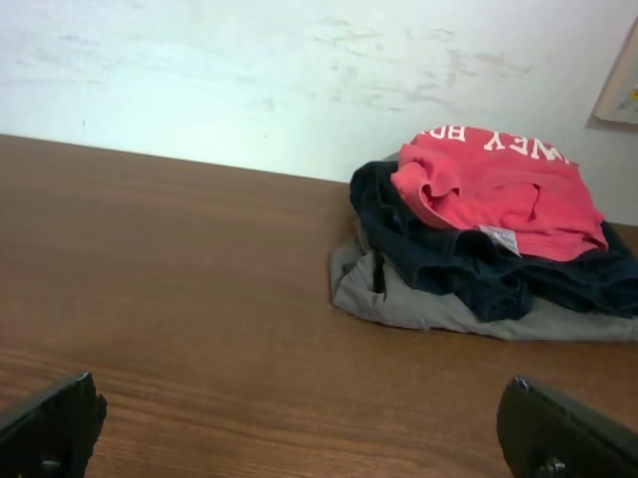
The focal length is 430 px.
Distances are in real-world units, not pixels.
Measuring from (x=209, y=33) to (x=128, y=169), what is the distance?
0.205 metres

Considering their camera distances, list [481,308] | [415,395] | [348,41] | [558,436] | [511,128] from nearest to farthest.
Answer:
[558,436], [415,395], [481,308], [348,41], [511,128]

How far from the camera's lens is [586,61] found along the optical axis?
0.530 m

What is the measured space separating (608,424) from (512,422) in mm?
24

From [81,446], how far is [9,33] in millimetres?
656

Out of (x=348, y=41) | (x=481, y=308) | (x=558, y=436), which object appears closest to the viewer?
(x=558, y=436)

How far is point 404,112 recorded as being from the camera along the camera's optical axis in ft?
1.875

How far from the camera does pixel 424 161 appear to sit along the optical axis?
0.416 metres

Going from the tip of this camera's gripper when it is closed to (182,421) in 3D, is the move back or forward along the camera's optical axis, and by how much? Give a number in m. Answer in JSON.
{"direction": "forward", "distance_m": 0.174}

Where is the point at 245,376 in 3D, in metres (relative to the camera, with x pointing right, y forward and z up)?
(-0.053, 0.306, -0.098)

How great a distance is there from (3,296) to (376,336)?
30.7 cm

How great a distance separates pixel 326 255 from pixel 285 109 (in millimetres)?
233

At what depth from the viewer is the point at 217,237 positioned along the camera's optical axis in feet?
1.495

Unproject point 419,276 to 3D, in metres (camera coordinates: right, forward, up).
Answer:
(0.081, 0.356, -0.031)

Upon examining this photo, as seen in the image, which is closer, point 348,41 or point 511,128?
point 348,41

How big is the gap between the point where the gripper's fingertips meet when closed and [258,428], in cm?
20.2

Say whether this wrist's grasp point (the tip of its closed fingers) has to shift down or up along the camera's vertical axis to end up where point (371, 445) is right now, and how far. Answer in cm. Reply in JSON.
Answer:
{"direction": "down", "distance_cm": 9.7}

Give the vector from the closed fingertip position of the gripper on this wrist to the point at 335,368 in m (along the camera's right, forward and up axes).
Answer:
(0.017, 0.230, -0.063)

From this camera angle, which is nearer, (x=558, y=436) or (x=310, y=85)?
(x=558, y=436)

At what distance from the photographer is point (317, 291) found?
0.401 meters

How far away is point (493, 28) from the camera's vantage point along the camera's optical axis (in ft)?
1.693

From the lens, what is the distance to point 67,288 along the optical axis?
355 mm

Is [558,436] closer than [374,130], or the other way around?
[558,436]

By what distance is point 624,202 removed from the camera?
0.623 m

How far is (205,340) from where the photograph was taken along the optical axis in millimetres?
330

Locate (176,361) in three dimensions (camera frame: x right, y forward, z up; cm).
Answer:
(-10.4, 30.8, -8.9)

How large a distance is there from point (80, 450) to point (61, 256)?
362mm
